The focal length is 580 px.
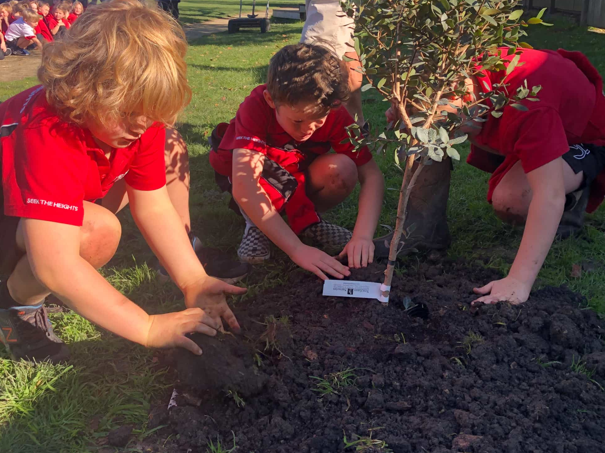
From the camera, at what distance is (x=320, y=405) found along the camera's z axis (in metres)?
2.04

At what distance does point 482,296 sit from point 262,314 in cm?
97

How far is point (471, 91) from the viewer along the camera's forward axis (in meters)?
2.24

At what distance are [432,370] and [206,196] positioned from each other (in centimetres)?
240

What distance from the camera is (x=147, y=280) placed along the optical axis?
3035 millimetres

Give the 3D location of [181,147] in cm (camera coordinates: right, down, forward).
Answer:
(-65, -43, 308)

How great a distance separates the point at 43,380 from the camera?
90.0 inches

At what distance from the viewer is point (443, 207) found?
10.4 ft

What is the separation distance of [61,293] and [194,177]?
2656 mm

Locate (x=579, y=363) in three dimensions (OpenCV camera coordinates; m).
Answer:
(1.03, 0.51, 2.23)

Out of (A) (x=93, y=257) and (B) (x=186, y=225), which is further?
(B) (x=186, y=225)

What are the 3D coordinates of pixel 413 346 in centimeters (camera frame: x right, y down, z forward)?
(43, 46, 227)

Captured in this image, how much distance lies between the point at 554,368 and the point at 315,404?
91 centimetres

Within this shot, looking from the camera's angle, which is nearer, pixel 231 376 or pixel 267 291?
pixel 231 376

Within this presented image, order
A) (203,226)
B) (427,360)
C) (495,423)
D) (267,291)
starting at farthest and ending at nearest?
1. (203,226)
2. (267,291)
3. (427,360)
4. (495,423)

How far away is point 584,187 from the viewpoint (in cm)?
322

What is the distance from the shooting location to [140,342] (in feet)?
6.59

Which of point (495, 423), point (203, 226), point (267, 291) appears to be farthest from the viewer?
point (203, 226)

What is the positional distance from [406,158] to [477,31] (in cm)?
53

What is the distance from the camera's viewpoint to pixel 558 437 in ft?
6.07

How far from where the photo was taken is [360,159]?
10.2 feet

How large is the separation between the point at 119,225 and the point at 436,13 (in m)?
1.48
